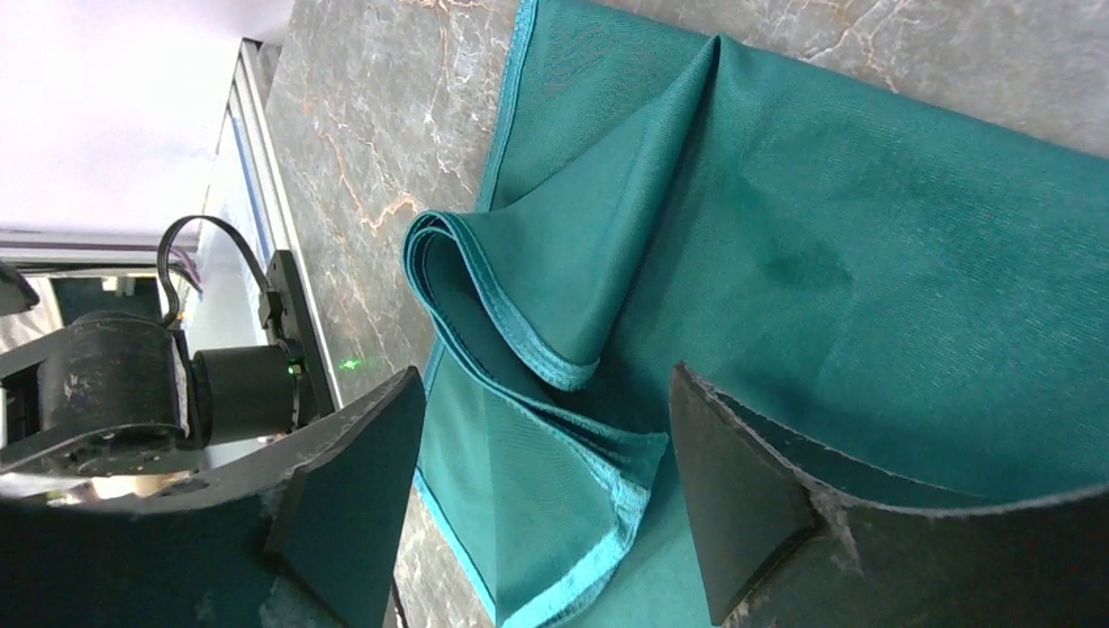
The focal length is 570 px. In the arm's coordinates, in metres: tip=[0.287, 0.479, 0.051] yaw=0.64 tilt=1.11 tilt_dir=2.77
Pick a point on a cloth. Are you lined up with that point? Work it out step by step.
Cloth: at (752, 221)
Where the gripper would land if lowered straight down: (636, 367)
Offset right in the image ≈ 0.040 m
Offset up in the image ≈ 0.040 m
Image right, in the arm's axes = (cos(yaw), sin(yaw)) = (cos(0.64), sin(0.64)) = (0.802, 0.597)
Image up, in the arm's axes = (-sin(yaw), cos(yaw)) = (-0.597, 0.802)
Move = offset right × image right + offset up × image up = 0.040 × (0.802, 0.597) + 0.040 × (-0.597, 0.802) = (0.008, 0.056) m
Target = tip + move = (0.287, 0.479) + (0.008, 0.056) = (0.295, 0.535) m
Distance to move = √(0.008² + 0.056²) = 0.057 m
Lined up (within 0.02 m)? 0.057 ≥ 0.02, so no
